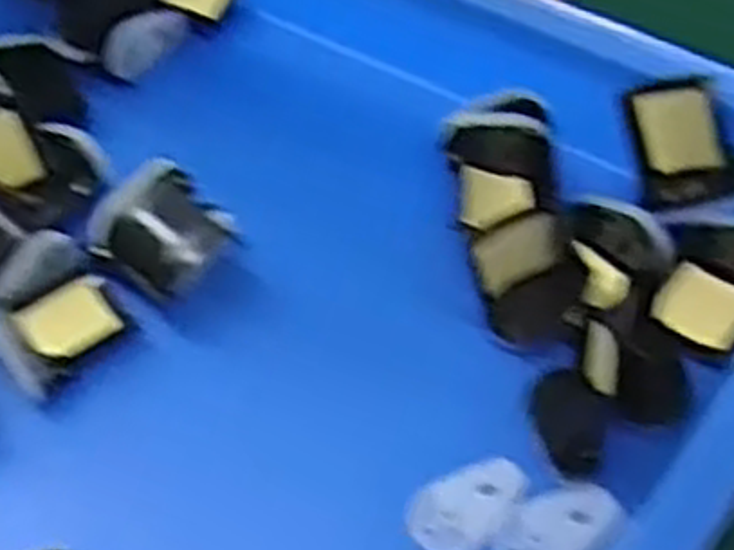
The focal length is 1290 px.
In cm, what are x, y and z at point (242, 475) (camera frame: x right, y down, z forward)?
(-3.8, 6.0, 38.8)

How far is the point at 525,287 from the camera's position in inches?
15.58

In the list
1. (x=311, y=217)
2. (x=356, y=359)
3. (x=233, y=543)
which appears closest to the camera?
(x=233, y=543)

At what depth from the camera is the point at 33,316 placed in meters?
0.406

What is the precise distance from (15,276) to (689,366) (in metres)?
0.210

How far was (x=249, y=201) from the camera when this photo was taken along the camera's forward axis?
0.463 metres

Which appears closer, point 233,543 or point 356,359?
point 233,543

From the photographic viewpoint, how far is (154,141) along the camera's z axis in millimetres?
474

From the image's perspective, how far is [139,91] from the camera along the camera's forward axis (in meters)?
0.481

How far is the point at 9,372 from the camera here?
39.2 cm

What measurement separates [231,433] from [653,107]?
0.554 feet

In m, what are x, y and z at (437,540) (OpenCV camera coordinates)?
(0.020, 0.074, 0.356)

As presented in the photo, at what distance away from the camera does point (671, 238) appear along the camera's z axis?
1.305ft

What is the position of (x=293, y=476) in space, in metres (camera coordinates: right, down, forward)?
(-0.022, 0.061, 0.389)

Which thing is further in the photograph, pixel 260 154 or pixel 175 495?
pixel 260 154

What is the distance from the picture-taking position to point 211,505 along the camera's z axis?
1.253 feet

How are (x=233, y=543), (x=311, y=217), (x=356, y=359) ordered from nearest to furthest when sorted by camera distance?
(x=233, y=543) < (x=356, y=359) < (x=311, y=217)

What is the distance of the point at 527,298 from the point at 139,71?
17.9 centimetres

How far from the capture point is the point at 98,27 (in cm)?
46.9

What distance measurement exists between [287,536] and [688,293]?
142 mm

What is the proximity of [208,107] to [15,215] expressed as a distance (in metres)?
0.098

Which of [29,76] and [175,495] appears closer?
[175,495]

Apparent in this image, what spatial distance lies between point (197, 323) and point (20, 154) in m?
0.086
